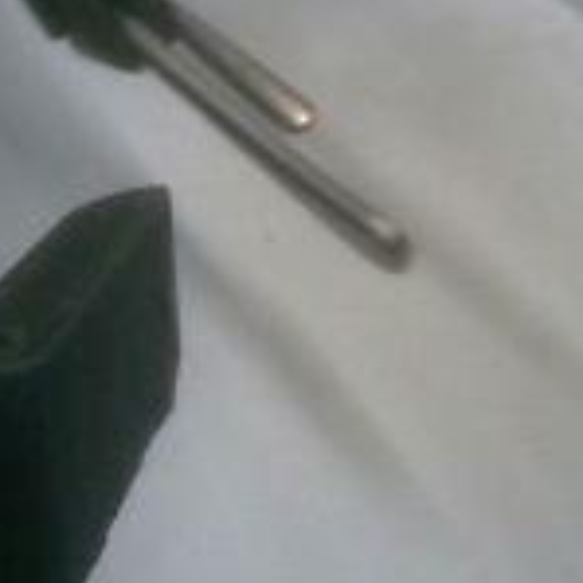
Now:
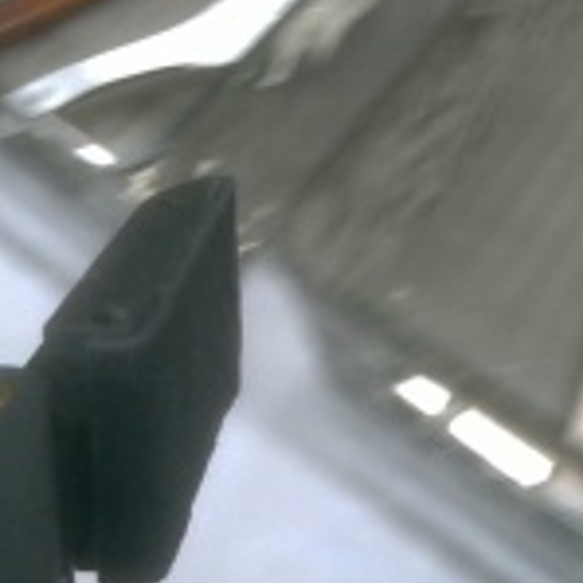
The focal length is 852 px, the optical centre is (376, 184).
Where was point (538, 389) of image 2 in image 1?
out of view
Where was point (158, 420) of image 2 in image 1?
on the gripper
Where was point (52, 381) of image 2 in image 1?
on the gripper
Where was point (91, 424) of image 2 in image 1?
on the gripper
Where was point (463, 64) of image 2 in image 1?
out of view
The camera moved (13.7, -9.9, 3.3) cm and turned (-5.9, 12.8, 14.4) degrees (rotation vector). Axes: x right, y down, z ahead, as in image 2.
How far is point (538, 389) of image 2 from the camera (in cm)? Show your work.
Match in image 1: out of view, so can't triangulate
Depth: about 22.8 cm
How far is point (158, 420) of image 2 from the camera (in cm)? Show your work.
Match in image 1: it moves with the camera, so can't triangulate
Depth: about 7.1 cm
